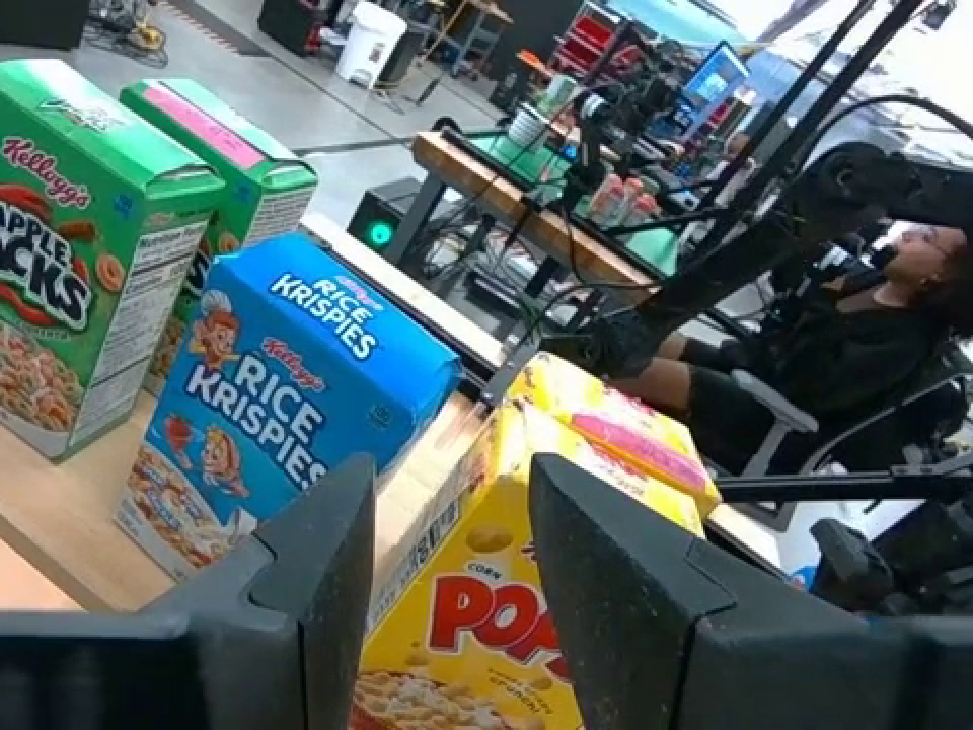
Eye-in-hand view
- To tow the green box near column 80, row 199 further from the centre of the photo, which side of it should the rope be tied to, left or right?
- Left
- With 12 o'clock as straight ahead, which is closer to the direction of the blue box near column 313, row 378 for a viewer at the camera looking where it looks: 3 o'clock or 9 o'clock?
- 9 o'clock
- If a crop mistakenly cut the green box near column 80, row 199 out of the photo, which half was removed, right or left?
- Left
